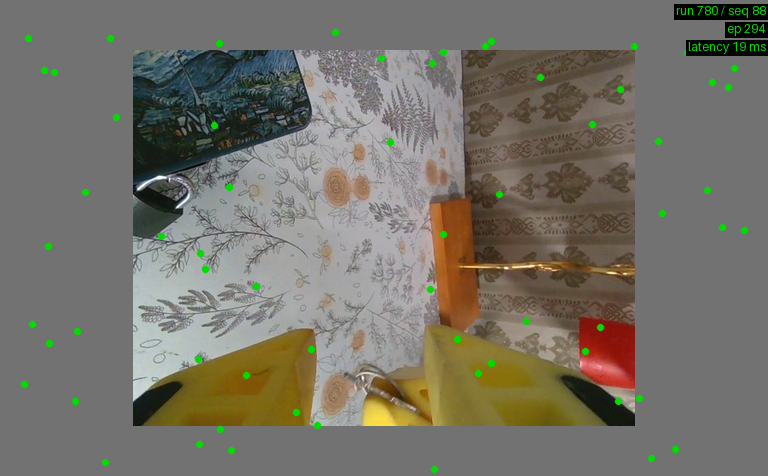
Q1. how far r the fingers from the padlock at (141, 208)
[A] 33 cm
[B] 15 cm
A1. [B]

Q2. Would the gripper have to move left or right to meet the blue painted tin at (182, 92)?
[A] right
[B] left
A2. [B]

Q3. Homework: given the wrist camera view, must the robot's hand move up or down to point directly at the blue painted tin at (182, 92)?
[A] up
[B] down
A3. [A]

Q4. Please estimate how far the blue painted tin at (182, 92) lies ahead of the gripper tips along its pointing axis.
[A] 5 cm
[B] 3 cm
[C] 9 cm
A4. [C]

